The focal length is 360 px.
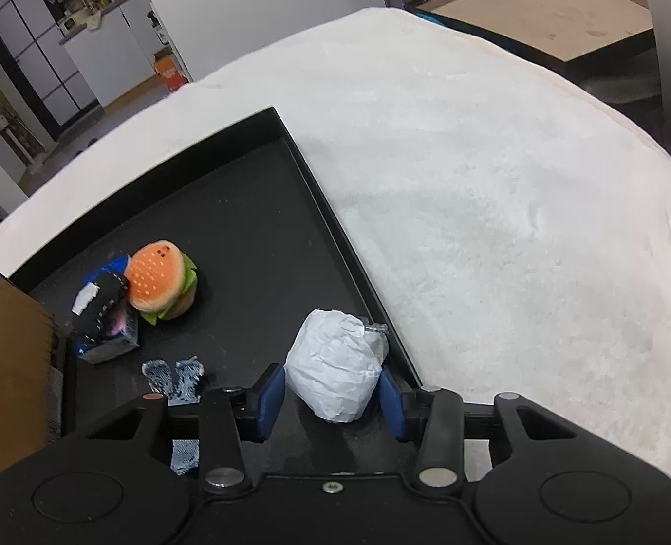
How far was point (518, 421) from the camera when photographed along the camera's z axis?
0.237 ft

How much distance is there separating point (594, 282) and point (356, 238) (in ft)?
0.459

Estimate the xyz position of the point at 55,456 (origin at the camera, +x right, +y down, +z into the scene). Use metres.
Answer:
(-0.055, 0.036, 0.048)

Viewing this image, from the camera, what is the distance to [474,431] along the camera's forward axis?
85 millimetres

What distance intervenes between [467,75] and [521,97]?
0.064 meters

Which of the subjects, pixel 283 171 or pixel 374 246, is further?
pixel 283 171

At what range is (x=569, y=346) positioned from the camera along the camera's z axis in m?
0.143

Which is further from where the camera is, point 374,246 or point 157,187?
point 157,187

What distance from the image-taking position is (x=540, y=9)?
14.89 inches

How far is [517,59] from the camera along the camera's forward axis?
28.9 cm

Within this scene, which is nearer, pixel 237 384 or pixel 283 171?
pixel 237 384

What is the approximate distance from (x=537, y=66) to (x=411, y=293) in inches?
11.16

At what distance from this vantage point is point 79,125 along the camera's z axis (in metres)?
2.350

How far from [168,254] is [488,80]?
0.999 feet

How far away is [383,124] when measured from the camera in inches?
10.95

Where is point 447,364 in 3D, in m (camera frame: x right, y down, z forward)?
(0.051, 0.042, 0.157)

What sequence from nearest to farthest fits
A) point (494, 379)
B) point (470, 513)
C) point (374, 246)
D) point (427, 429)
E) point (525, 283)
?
point (470, 513) < point (427, 429) < point (494, 379) < point (525, 283) < point (374, 246)

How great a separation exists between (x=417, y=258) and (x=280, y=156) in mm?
155

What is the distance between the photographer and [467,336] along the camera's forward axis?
0.161m

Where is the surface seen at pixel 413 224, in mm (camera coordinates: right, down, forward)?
(46, -28, 209)

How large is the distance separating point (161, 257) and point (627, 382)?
10.67 inches

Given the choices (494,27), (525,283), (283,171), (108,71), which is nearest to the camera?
(525,283)

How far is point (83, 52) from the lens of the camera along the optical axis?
1714mm
